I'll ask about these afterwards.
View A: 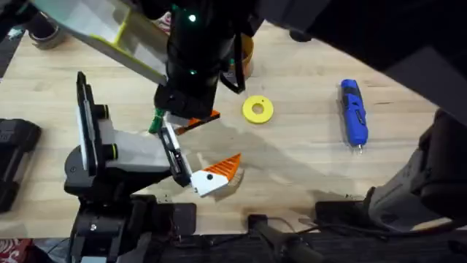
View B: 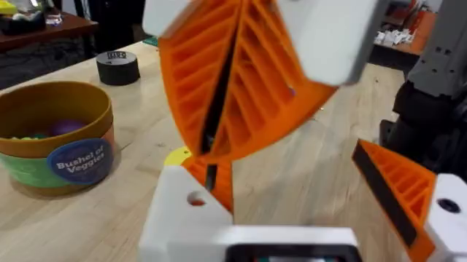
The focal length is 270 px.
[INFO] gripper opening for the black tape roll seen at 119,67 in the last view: 0.086 meters
